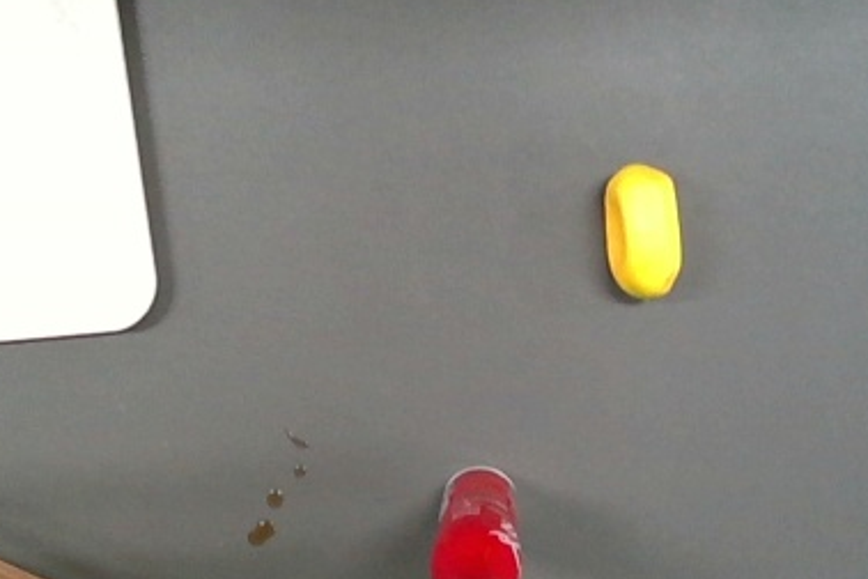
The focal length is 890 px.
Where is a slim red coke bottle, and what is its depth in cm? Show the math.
Pixel: (476, 552)
Endpoints: (432, 562), (520, 562)
Size in pixels = 520 - 432 = 88 px
Real size ~ 4.9 cm
Distance from the camera = focal length * real size / size in pixels = 890 * 4.9 / 88 = 49.6 cm
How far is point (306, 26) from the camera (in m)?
0.56
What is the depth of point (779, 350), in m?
0.58
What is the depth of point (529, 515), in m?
0.61
